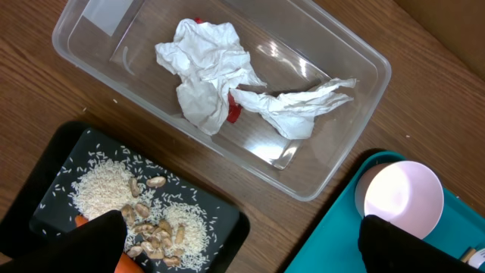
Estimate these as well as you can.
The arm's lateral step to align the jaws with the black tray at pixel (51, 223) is 26 cm to the left.
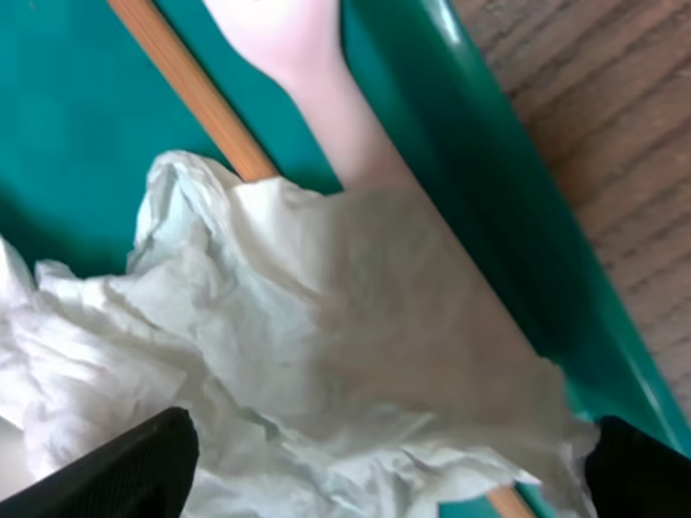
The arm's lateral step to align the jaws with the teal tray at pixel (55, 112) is 8 cm to the left.
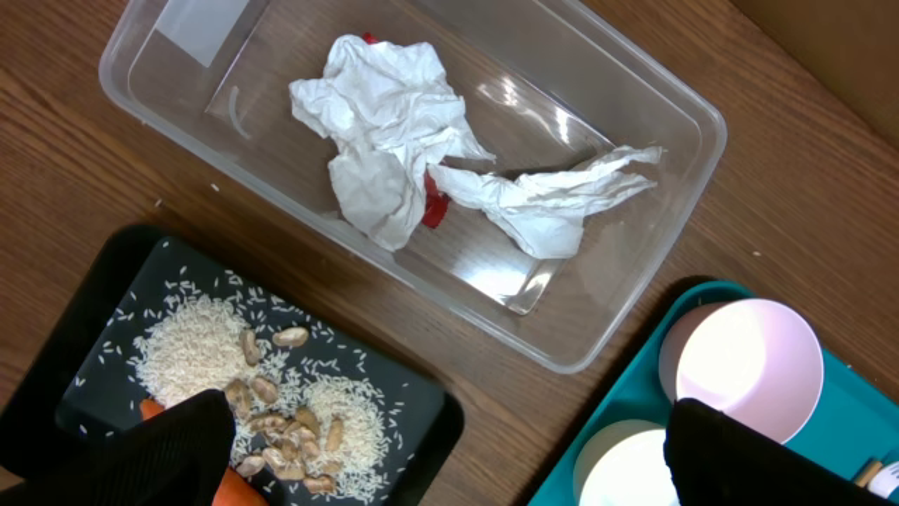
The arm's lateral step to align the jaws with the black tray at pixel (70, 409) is 28 cm to the left.
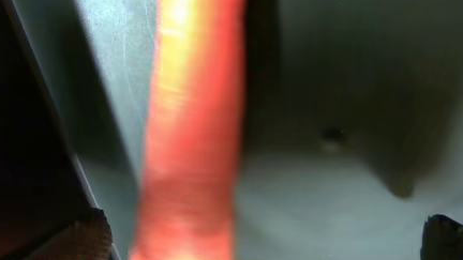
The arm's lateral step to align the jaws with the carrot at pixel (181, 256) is 2 cm to the left.
